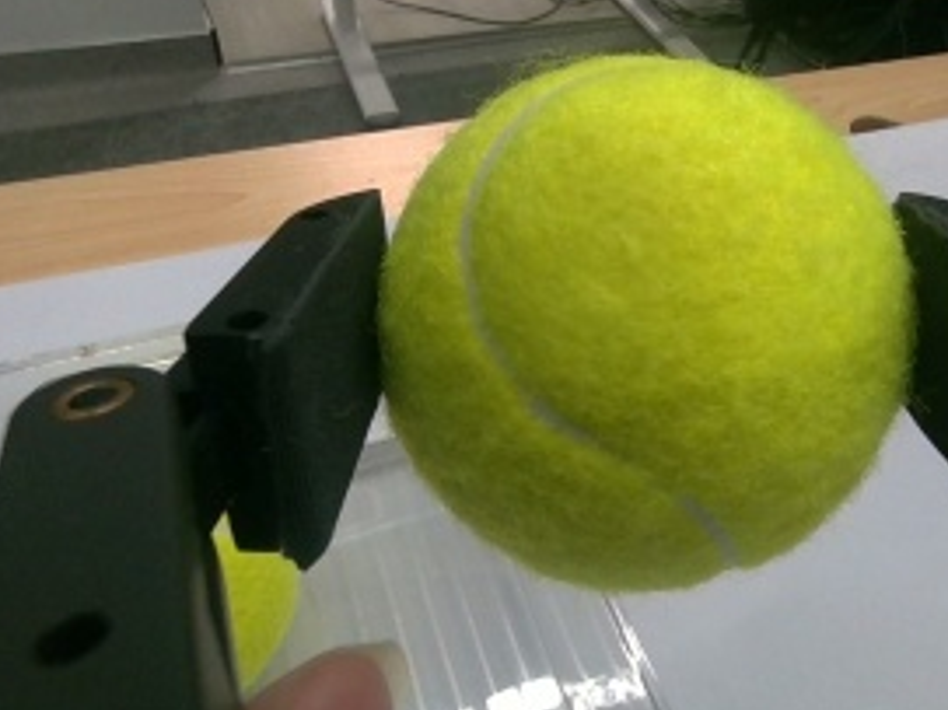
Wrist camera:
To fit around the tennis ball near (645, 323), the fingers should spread 7 centimeters.
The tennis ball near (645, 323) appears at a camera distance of 8 centimeters.
